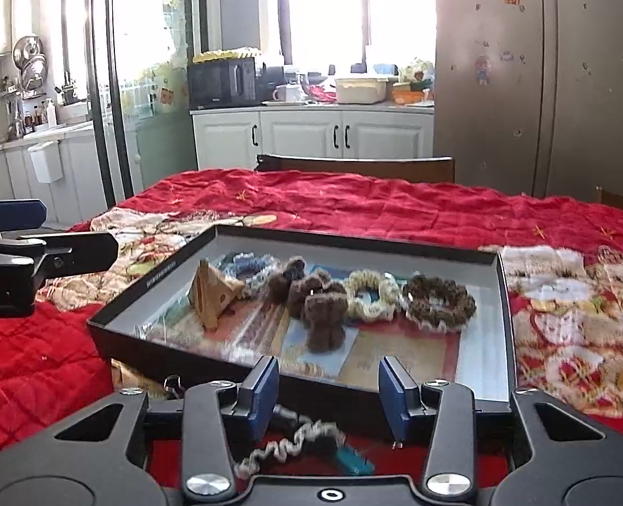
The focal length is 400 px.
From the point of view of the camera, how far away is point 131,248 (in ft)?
1.75

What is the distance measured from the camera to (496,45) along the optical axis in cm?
119.4

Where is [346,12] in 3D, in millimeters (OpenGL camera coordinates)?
(189, 1399, -2088)

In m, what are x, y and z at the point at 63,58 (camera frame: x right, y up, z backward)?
(-2.357, 1.846, -3.035)

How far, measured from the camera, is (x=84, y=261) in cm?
16.8

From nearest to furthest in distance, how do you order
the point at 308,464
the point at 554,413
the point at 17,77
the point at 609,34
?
the point at 554,413 → the point at 308,464 → the point at 609,34 → the point at 17,77

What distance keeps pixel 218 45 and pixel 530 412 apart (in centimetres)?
271.7

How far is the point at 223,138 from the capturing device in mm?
2182

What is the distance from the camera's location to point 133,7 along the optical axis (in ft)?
5.80

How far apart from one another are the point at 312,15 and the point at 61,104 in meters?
2.50

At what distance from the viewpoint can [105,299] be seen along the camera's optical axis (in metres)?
0.41

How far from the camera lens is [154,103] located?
2.11 m

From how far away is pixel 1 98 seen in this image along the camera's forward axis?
116.23 inches

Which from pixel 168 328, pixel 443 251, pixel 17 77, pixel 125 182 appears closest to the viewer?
pixel 168 328

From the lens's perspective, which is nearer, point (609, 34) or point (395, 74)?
point (609, 34)

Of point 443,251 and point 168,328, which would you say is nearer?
point 168,328

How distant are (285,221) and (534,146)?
113.8 centimetres

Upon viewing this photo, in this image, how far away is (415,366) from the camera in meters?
0.29

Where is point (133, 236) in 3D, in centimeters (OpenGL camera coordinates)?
(-26.2, 2.6, -56.6)

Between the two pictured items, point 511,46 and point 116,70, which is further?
point 116,70

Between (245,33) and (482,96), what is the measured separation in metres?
1.61

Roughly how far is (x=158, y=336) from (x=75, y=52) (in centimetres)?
384.1

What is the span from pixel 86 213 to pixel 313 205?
2.55 m
